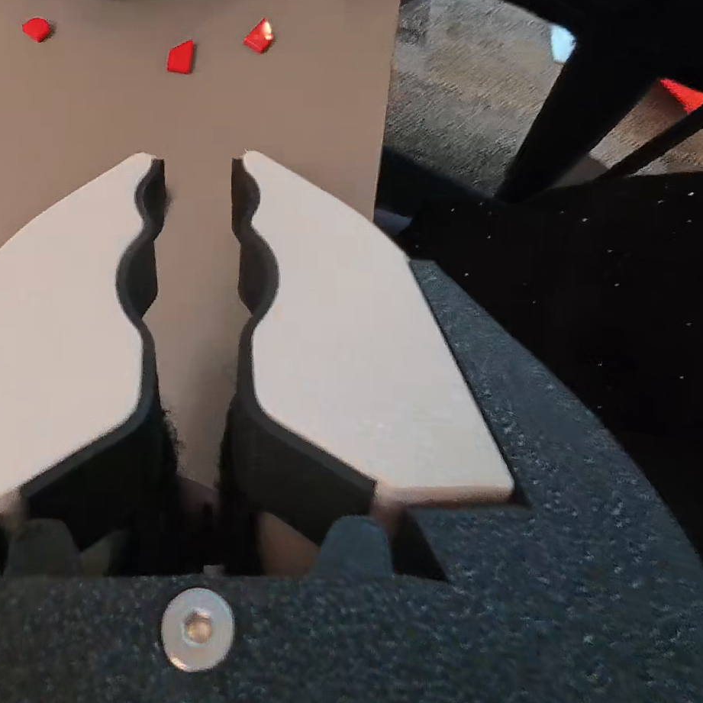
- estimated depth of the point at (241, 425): 8 centimetres
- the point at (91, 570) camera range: 15 centimetres
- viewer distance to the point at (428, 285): 10 centimetres
